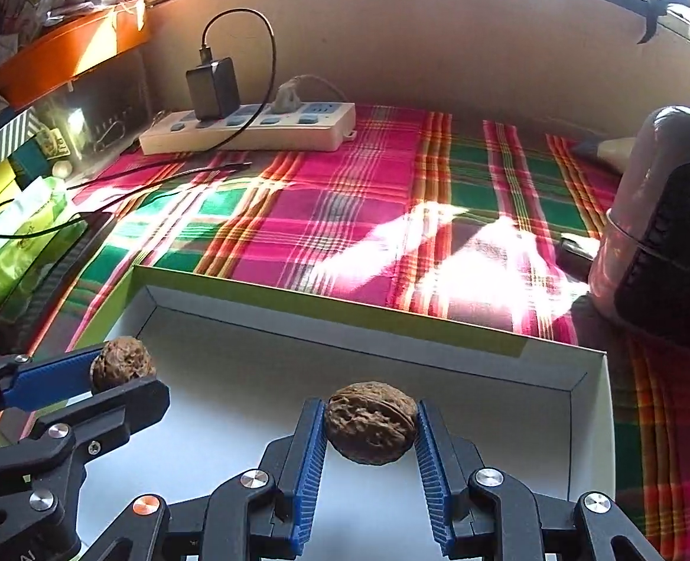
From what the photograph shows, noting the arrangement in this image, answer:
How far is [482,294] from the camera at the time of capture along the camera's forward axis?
0.195m

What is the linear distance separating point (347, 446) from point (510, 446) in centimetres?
8.0

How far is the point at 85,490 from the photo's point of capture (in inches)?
4.92

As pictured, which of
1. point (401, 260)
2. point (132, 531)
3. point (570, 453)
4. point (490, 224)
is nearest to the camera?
point (132, 531)

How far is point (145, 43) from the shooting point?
405 millimetres

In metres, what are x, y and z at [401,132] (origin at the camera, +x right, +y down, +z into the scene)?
(0.056, -0.154, 0.353)

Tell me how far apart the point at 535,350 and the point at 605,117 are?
15.74 inches

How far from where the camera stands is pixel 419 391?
0.156 metres

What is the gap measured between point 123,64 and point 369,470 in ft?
1.933

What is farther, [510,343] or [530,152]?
[530,152]

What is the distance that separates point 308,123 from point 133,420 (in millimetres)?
290

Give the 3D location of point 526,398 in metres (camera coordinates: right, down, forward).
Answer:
(0.084, 0.053, 0.147)

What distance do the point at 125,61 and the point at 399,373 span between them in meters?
0.566

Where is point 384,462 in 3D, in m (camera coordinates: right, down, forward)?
(0.012, 0.056, 0.103)

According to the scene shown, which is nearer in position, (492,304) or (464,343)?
(464,343)

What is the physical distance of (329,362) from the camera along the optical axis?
0.169 m

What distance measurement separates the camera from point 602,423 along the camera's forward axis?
0.108m

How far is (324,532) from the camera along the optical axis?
0.382 ft

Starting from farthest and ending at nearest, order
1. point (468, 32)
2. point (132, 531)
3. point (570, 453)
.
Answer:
point (468, 32)
point (570, 453)
point (132, 531)

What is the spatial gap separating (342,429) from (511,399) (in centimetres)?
8.9

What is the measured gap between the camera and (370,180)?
28.6cm

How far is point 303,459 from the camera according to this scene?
3.30 inches

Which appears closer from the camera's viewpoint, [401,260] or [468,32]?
[401,260]
